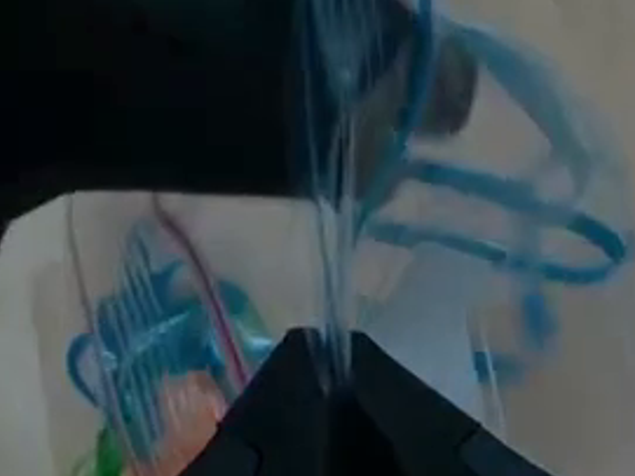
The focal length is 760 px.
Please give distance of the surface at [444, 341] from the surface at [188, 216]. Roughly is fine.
Around 0.14 m, point to point.
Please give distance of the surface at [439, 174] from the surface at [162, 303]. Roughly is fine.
Around 0.14 m, point to point.
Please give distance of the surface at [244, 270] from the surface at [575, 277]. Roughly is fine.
Around 0.14 m, point to point.
